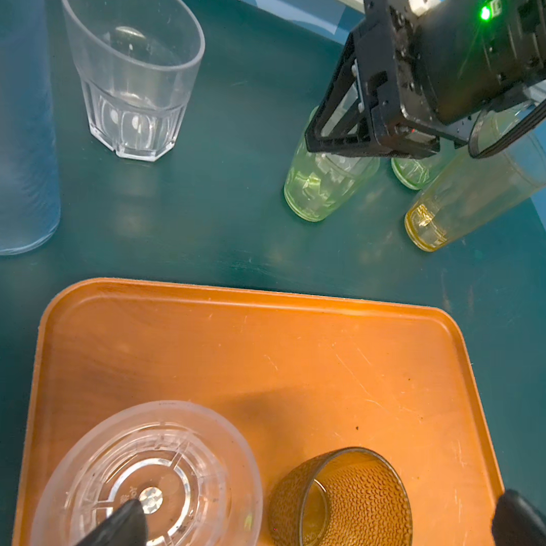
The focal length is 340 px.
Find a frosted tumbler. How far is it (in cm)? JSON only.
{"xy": [132, 27], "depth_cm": 25.7}
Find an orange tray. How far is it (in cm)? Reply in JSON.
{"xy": [323, 373], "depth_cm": 29.4}
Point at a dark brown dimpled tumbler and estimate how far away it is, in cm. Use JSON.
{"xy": [337, 508], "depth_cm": 24.6}
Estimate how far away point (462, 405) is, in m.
0.363
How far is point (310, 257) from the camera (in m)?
0.335
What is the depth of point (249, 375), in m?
0.263
